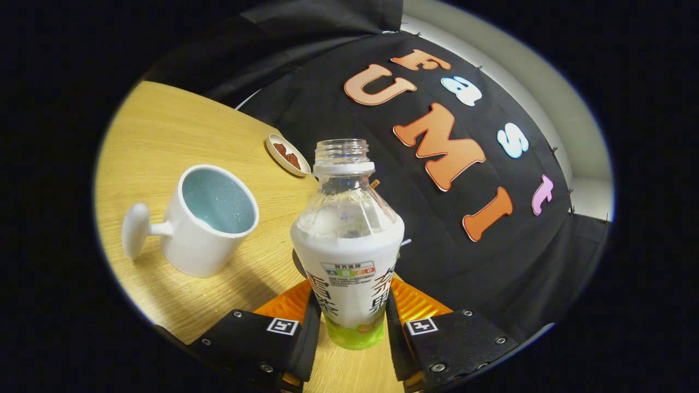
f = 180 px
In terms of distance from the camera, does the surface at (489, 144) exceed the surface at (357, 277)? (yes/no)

yes

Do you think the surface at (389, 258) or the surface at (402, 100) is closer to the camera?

the surface at (389, 258)

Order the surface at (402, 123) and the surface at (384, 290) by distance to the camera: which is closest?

the surface at (384, 290)

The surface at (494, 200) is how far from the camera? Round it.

0.61 meters

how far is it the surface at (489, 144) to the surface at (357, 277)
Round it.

0.87 meters

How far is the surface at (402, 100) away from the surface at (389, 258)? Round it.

0.80 meters

